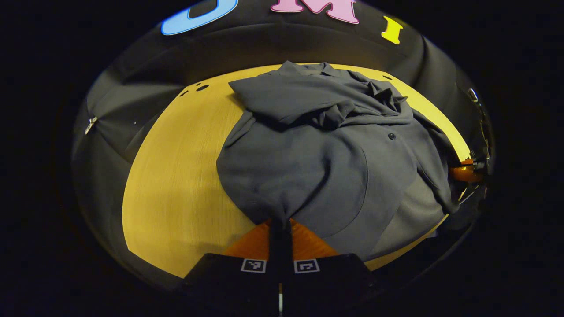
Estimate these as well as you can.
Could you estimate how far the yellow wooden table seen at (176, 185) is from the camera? 17 cm.
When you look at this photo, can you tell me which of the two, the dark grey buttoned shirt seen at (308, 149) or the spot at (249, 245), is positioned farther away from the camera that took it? The dark grey buttoned shirt seen at (308, 149).
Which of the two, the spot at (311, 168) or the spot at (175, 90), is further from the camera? The spot at (175, 90).
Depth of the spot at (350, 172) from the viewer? 16 cm.
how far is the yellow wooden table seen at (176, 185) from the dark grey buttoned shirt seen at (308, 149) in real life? 21 cm.
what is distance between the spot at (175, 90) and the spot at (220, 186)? 64 cm.
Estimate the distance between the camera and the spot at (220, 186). 17 cm.
